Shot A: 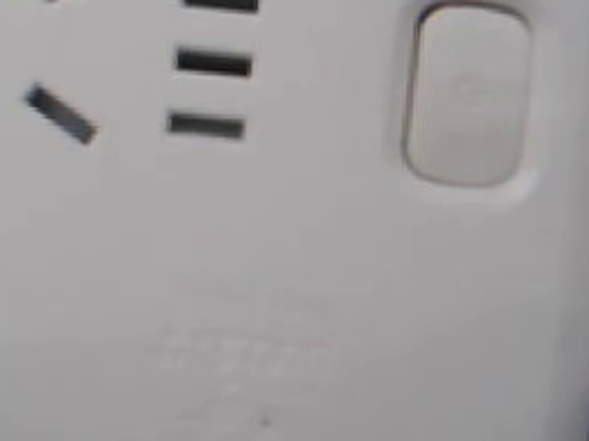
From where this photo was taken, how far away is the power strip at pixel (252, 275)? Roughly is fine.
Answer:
0.10 meters
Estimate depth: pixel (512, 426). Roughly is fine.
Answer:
0.10 meters
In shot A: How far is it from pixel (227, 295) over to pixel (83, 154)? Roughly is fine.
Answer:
0.02 meters
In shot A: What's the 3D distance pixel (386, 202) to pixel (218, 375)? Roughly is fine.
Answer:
0.02 meters
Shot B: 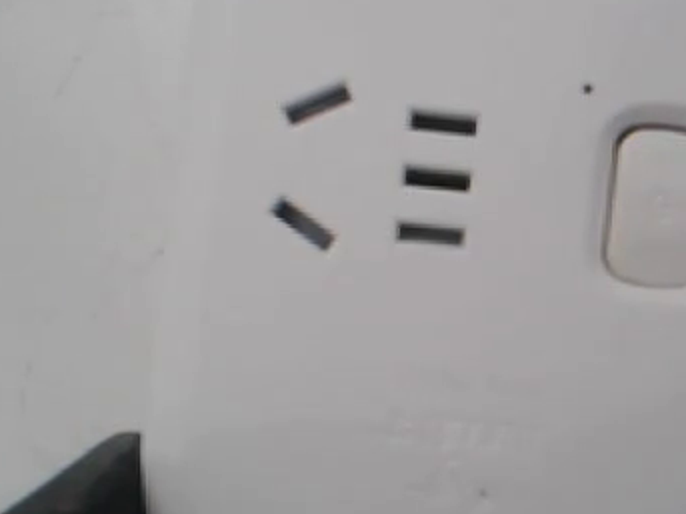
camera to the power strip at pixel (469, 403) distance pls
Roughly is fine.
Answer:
0.10 meters
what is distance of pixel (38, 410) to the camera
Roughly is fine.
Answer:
0.14 meters
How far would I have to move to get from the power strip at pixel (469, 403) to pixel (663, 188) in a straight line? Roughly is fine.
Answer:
0.03 meters
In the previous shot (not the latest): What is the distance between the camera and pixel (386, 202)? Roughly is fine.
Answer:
0.11 meters
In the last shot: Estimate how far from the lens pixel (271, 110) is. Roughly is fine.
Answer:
0.11 meters
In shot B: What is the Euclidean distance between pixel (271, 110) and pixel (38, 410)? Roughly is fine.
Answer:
0.06 meters
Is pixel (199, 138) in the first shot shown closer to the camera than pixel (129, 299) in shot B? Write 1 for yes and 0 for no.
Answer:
1
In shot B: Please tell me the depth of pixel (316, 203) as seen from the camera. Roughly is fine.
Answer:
0.11 meters
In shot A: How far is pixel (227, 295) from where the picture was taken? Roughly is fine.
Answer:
0.10 meters
